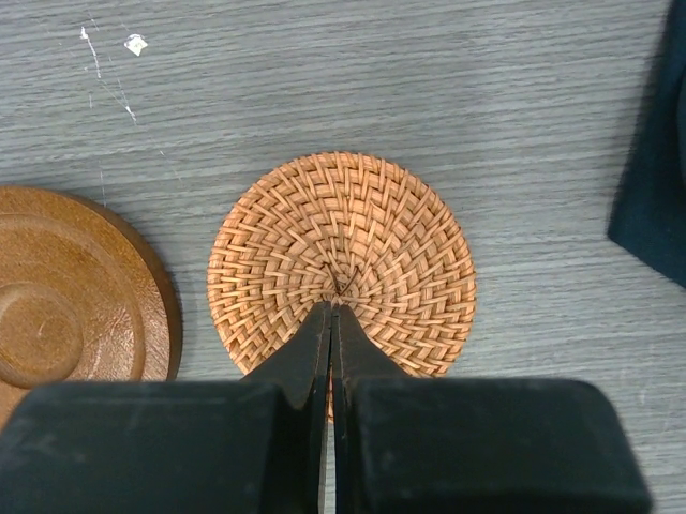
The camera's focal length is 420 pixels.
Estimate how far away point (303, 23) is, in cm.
15.1
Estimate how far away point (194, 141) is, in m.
0.155
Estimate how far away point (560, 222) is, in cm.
15.5
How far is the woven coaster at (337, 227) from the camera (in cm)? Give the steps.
Physical size: about 9.5 cm
Edge pixels: (210, 261), (473, 266)
Size in pixels = sqrt((473 - 210)^2 + (266 - 261)^2) = 263 px
Distance = focal length * physical size / size in pixels = 420 * 9.5 / 263 = 15.2 cm
